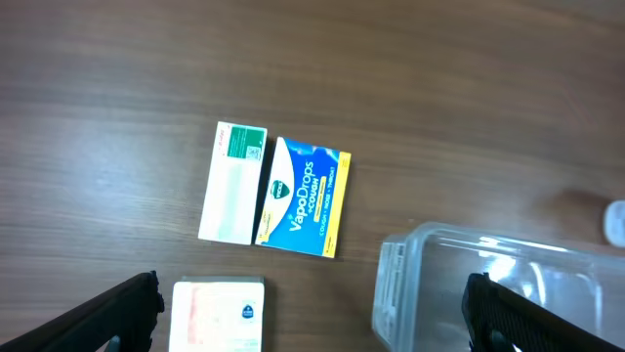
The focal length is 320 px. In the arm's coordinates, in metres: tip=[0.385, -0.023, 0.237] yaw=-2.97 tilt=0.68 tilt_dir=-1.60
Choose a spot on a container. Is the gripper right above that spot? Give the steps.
Container: at (569, 280)
Going straight down, the gripper lands at: (272, 255)
Error right in the image ~ 0.366 m
Error up in the image ~ -0.029 m
Image right, in the arm's axes = (cos(yaw), sin(yaw)) = (cos(-2.97), sin(-2.97)) = (-0.985, -0.171)
Image up, in the arm's axes = (-sin(yaw), cos(yaw)) = (0.171, -0.985)
Move = error right * image right + error up * image up = 0.366 * (-0.985, -0.171) + (-0.029) * (0.171, -0.985) = (-0.365, -0.034) m
New position = tip + move = (0.385, -0.023) + (-0.365, -0.034) = (0.020, -0.057) m
Distance to move = sqrt((-0.365)**2 + (-0.034)**2) = 0.367 m
Lined up (within 0.02 m)? 0.367 >= 0.02, so no
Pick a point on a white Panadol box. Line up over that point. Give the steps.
White Panadol box: at (227, 223)
Going straight down, the gripper lands at: (272, 255)
Error right in the image ~ -0.046 m
Error up in the image ~ 0.030 m
Image right, in the arm's axes = (cos(yaw), sin(yaw)) = (cos(-2.97), sin(-2.97)) = (-0.985, -0.171)
Image up, in the arm's axes = (-sin(yaw), cos(yaw)) = (0.171, -0.985)
Move = error right * image right + error up * image up = -0.046 * (-0.985, -0.171) + 0.030 * (0.171, -0.985) = (0.050, -0.022) m
New position = tip + move = (0.385, -0.023) + (0.050, -0.022) = (0.435, -0.045) m
Distance to move = sqrt(0.050**2 + (-0.022)**2) = 0.055 m
Lined up before the move (within 0.02 m)? 0.055 >= 0.02, so no
